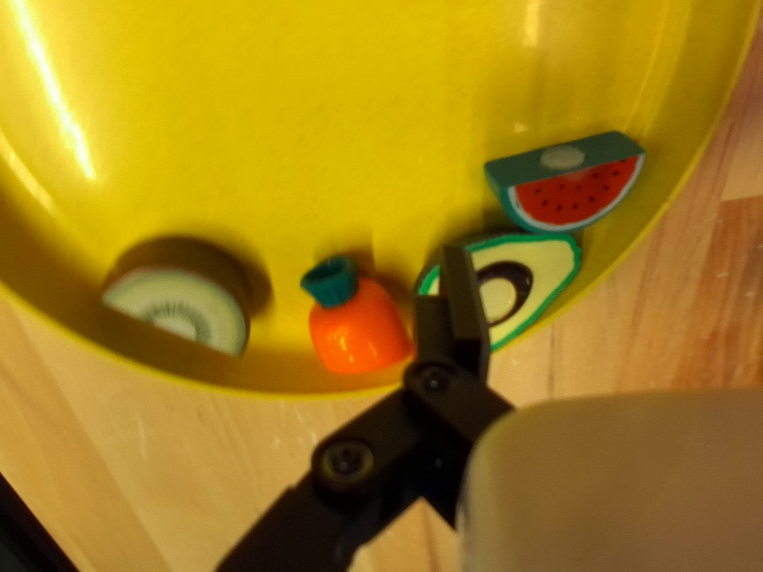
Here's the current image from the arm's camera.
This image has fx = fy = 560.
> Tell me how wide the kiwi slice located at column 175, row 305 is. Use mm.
Approx. 45 mm.
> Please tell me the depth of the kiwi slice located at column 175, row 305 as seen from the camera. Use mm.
Approx. 189 mm.
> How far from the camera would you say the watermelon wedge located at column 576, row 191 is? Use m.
Approx. 0.193 m.
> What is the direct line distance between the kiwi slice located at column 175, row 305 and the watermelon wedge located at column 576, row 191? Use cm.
Approx. 14.2 cm.
